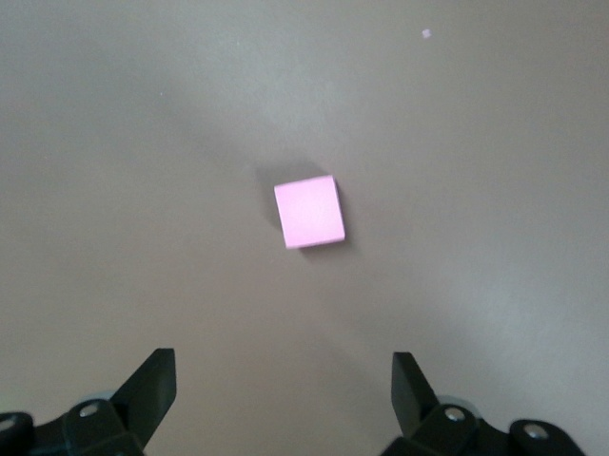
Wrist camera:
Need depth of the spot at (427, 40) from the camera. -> Roughly 15.5 inches from the viewpoint.
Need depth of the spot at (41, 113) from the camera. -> Roughly 17.9 inches from the viewpoint.
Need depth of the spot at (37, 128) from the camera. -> Roughly 18.0 inches from the viewpoint.
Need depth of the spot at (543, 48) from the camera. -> Roughly 15.1 inches from the viewpoint.
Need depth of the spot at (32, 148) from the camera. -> Roughly 18.1 inches from the viewpoint.
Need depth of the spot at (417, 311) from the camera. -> Roughly 16.7 inches from the viewpoint.
